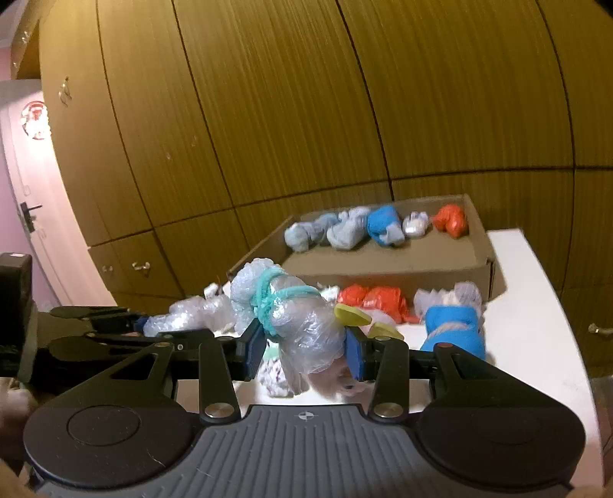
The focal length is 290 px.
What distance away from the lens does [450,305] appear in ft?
0.727

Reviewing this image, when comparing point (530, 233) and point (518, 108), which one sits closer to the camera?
point (518, 108)

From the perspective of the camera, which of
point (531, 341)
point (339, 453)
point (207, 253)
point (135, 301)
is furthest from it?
point (135, 301)

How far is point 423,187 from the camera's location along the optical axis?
444mm

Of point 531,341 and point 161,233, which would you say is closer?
point 531,341

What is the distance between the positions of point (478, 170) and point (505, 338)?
30.7 centimetres

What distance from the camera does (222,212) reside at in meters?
0.631

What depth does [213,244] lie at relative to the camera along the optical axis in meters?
0.692

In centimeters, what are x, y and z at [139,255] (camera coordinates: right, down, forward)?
(-58.8, -3.6, 86.0)

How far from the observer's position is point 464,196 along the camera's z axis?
410 mm

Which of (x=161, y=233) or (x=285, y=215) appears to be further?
(x=161, y=233)

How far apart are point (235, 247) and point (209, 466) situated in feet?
2.143

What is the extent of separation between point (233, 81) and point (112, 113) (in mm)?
466

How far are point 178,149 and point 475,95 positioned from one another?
0.625 m

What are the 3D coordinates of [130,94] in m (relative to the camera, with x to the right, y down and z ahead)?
(-0.485, -0.462, 0.553)

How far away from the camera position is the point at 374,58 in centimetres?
36.0

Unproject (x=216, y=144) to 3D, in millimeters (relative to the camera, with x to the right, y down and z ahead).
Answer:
(-199, -260, 547)

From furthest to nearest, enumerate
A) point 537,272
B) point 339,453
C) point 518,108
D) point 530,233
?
point 530,233 > point 518,108 > point 537,272 > point 339,453

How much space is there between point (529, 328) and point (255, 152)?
0.530m

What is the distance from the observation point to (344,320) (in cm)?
13.1

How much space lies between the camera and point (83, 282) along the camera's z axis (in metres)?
1.295

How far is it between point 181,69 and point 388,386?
0.693 meters

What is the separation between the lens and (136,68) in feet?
1.658
